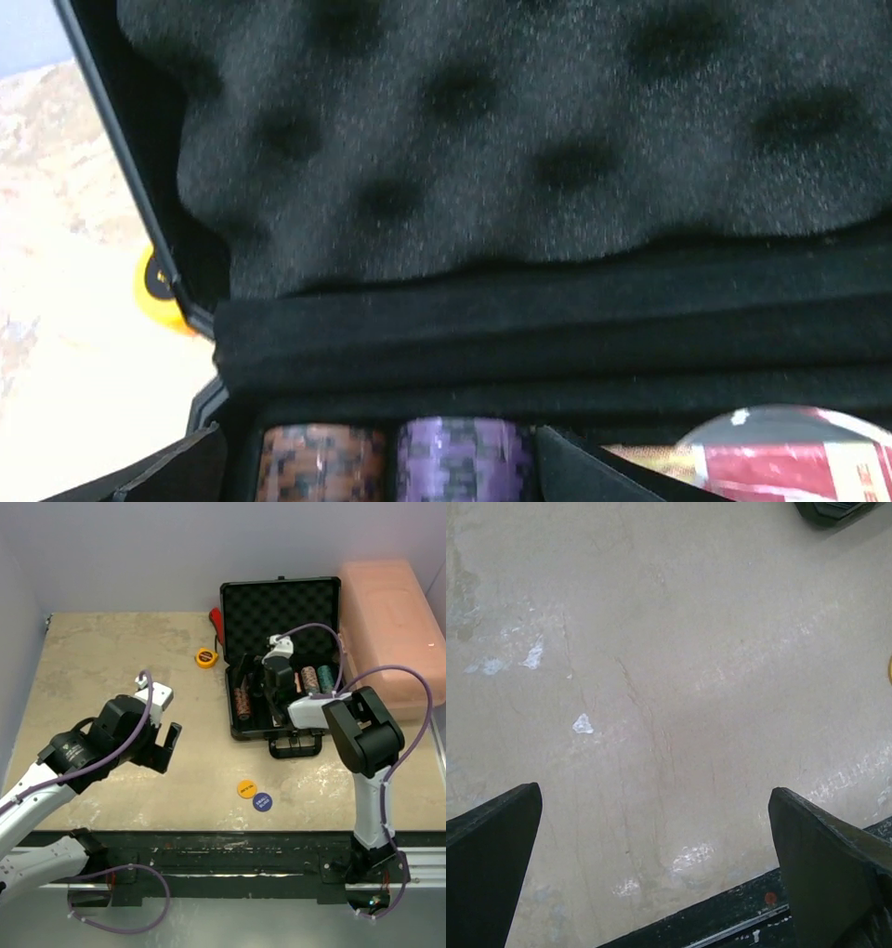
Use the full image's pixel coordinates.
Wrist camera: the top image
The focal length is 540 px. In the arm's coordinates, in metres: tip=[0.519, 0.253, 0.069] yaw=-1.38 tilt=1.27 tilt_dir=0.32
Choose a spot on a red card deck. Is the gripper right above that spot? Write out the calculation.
Red card deck: at (808, 477)
Where the gripper would land: (392, 445)
Error right in the picture ≈ 0.099 m
Error up in the picture ≈ -0.015 m
Picture right, in the arm's axes = (cos(yaw), sin(yaw)) = (cos(-1.38), sin(-1.38)) = (0.190, -0.982)
Picture up, in the arm's axes = (-sin(yaw), cos(yaw)) = (0.982, 0.190)
Move = error right · picture right + error up · picture up = 0.099 · (0.190, -0.982) + (-0.015) · (0.982, 0.190) = (0.004, -0.100) m
New position = tip + move = (0.519, 0.253) + (0.004, -0.100) = (0.523, 0.153) m
Length of the move = √(0.004² + (-0.100)²) = 0.100 m
Lined up (within 0.02 m)? 0.100 ≥ 0.02, so no
